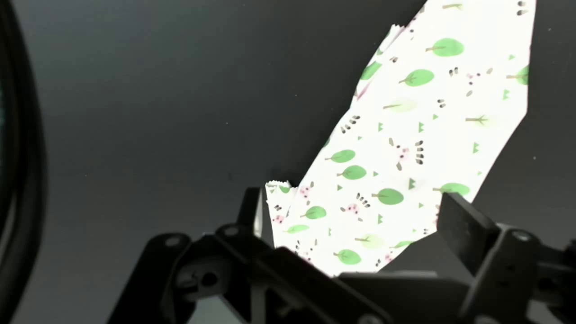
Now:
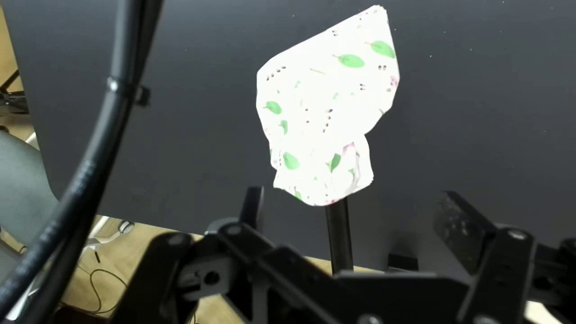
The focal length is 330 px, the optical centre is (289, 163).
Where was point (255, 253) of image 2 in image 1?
on the gripper
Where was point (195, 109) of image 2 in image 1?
[125, 242]
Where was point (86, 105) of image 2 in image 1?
out of view
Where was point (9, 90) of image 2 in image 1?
out of view
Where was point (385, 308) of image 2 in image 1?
on the gripper
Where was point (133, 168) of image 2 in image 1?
[73, 302]
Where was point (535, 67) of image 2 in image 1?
out of view
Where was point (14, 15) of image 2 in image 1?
out of view
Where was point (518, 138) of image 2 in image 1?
out of view
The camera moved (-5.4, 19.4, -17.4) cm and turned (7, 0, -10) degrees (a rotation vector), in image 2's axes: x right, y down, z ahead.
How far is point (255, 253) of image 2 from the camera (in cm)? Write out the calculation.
Same point in image 1: it moves with the camera, so can't triangulate
Estimated depth ≈ 10.1 cm
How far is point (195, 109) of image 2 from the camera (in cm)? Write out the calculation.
Same point in image 1: (125, 242)
Lens distortion: small
With the camera's turn undone = (125, 242) rotated by (-7, 0, 10) degrees = (105, 255)
Parallax in y = 255 − 109 = 146 px
Pixels from centre = 255 − 163 = 92 px
Depth = (focal length × move down − pixels from centre × move ahead) ÷ parallax = (330 × 19.4 − 92 × (-17.4)) ÷ 146 = (6402 − (-1600.8)) ÷ 146 = 8002.8 ÷ 146 = 54.8 cm
